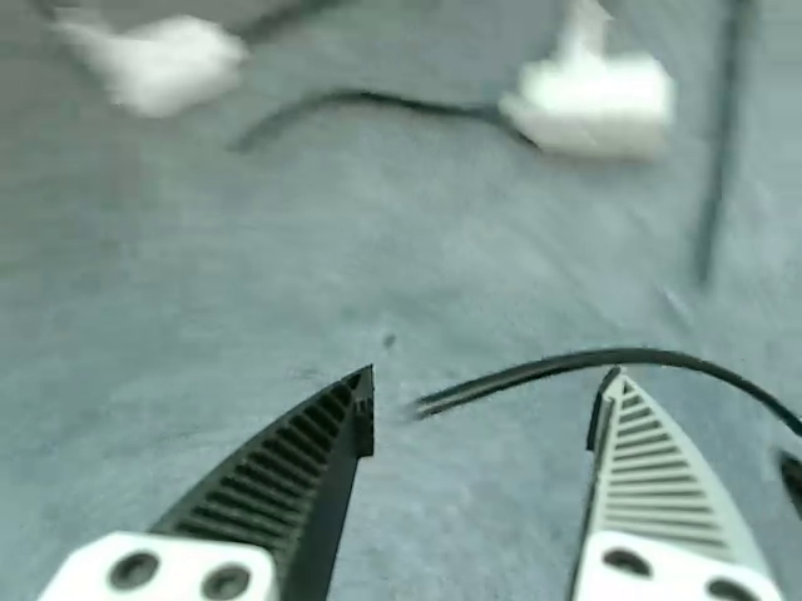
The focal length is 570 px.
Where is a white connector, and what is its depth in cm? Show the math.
Position in the image: (163, 68)
Opposite edges: (145, 115), (151, 24)
Size in the image = √((151 − 145)² + (115 − 24)²) = 91 px
Real size ≈ 4.2 cm
Distance = focal length × real size / size in the image = 570 × 4.2 / 91 = 26.3 cm
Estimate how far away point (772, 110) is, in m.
0.23
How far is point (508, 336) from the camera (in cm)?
23.5
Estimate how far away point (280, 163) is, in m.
0.26
